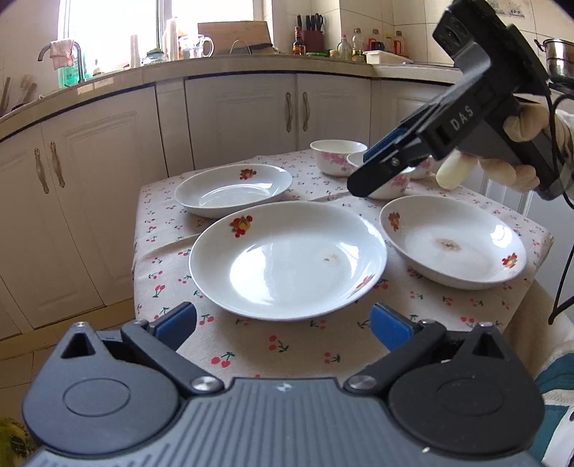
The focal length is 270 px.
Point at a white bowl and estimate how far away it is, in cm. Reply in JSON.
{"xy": [287, 260], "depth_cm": 26.4}
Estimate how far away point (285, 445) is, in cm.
3.7
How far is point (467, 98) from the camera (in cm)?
9.8
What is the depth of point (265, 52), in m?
1.02
